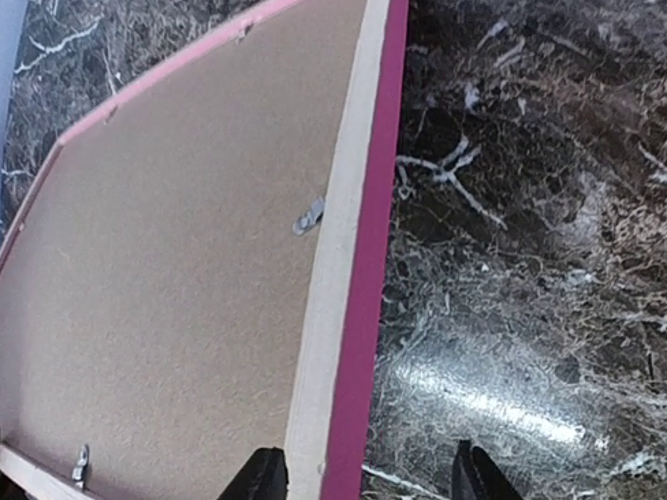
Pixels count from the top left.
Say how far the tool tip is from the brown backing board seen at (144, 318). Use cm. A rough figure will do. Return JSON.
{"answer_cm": 15}

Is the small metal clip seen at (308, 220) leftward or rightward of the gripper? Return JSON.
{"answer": "left"}

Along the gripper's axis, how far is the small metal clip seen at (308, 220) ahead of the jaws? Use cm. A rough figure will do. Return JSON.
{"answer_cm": 9}

